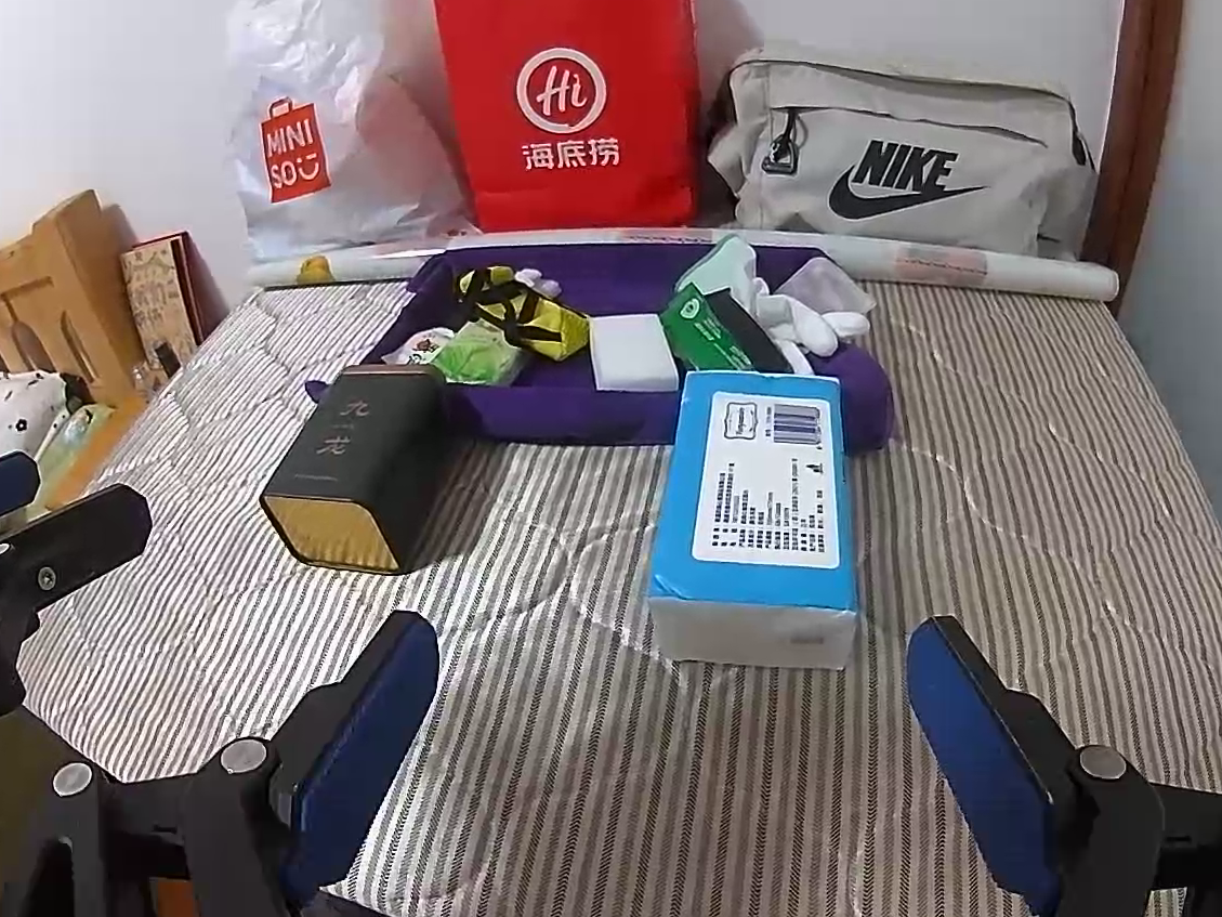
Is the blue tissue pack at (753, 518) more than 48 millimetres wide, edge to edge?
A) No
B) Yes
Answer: B)
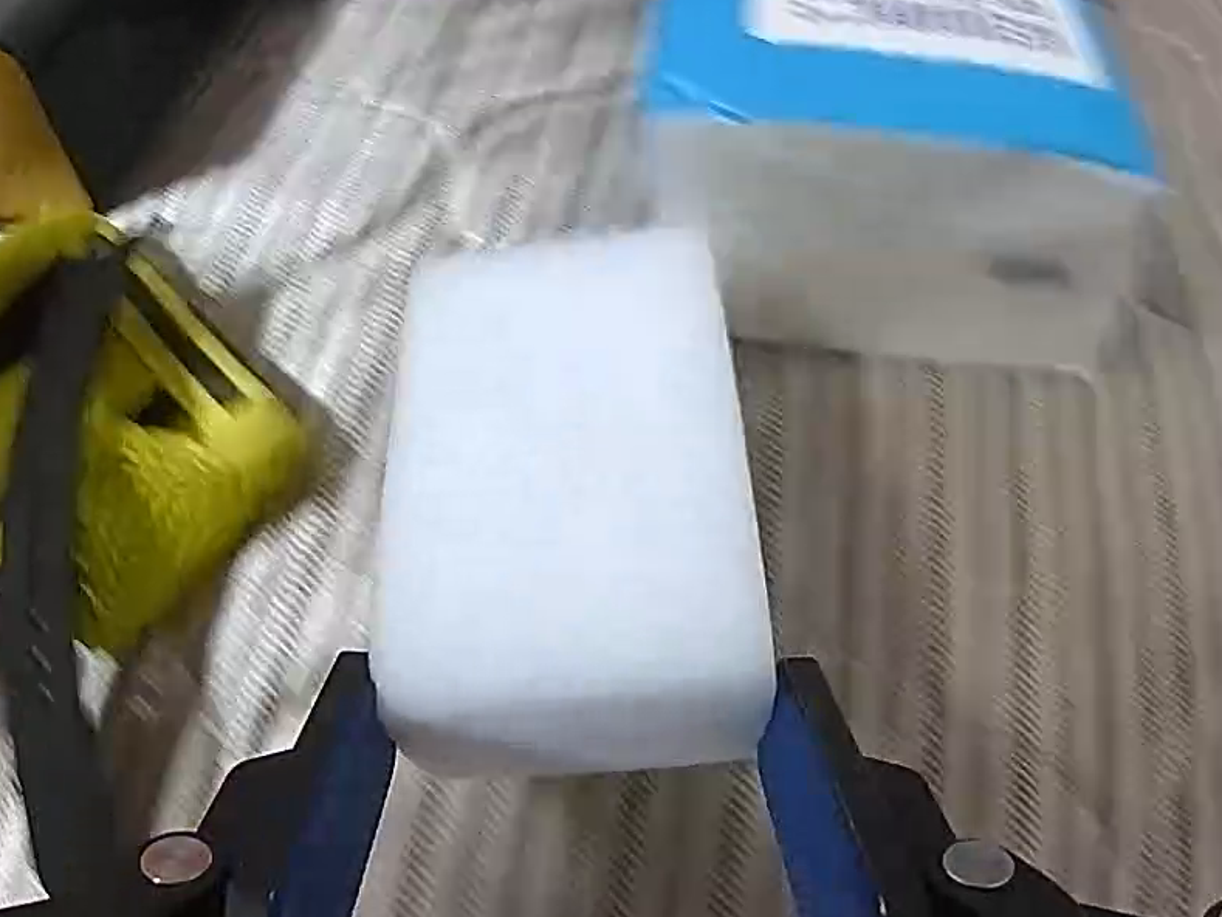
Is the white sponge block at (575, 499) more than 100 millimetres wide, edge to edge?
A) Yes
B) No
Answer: B)
